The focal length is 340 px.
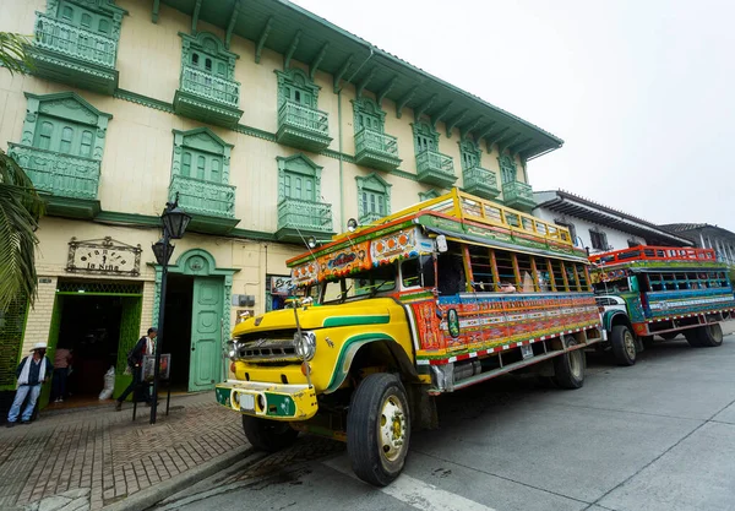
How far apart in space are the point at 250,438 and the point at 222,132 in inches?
384

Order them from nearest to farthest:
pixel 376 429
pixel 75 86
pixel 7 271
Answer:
pixel 376 429, pixel 7 271, pixel 75 86

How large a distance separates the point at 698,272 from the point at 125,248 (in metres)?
19.1

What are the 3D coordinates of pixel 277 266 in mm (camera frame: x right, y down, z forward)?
(-3006, 368, 11477)

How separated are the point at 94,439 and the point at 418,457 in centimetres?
540

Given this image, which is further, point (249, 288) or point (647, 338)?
point (647, 338)

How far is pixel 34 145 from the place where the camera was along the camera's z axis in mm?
8516

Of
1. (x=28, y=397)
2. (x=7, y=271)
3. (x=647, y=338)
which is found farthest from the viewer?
(x=647, y=338)

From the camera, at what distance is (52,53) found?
862 cm

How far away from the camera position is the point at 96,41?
9320 mm

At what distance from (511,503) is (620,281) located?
1044 centimetres

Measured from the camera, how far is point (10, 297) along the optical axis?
4.67m

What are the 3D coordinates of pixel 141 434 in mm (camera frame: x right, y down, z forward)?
(-3880, 3071, 5902)

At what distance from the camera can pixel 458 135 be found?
18609 mm

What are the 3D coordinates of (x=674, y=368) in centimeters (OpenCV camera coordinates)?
(801, 294, 898)

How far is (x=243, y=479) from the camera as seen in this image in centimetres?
418

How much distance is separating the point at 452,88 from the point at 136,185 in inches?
542

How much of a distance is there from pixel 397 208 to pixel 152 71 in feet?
31.8

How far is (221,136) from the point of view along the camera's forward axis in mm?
11219

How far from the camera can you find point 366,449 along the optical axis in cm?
337

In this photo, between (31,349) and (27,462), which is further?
(31,349)

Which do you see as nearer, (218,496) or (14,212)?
(218,496)

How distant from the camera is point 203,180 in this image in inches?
397
